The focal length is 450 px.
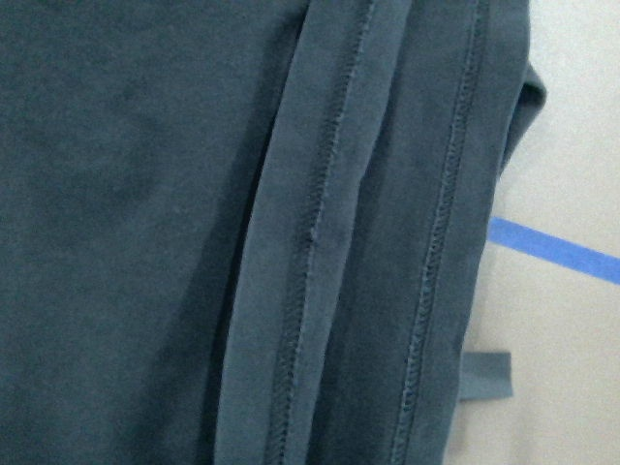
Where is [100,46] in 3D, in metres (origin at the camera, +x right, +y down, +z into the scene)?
(-0.067, -0.058, 0.141)

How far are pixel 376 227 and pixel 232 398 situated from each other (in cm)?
7.2

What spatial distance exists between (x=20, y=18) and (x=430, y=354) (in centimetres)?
16.7

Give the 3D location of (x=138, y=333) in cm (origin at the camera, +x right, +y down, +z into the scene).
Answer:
(-5.2, 3.1, 13.5)

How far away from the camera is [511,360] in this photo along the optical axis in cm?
16.4

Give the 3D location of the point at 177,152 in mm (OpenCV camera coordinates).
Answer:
(-43, -25, 143)

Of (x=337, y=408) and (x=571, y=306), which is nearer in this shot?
(x=337, y=408)

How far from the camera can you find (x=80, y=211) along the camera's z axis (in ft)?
0.452

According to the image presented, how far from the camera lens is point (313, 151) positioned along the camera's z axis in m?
0.149

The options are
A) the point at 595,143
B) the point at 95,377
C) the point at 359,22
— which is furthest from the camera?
the point at 595,143

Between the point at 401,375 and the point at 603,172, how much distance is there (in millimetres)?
116

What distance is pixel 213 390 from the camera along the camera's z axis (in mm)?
140

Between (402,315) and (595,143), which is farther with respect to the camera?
(595,143)

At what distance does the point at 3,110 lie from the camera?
137 mm

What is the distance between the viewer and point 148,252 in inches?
5.45

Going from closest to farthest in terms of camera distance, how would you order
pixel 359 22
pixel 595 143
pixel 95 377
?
1. pixel 95 377
2. pixel 359 22
3. pixel 595 143

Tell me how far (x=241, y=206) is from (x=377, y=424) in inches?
3.24

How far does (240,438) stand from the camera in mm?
137

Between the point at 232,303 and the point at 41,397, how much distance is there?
0.061 meters

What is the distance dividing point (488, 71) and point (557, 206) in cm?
5.9

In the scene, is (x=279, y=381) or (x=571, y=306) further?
(x=571, y=306)

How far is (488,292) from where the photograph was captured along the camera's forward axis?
0.544 feet

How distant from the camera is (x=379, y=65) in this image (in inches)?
6.11
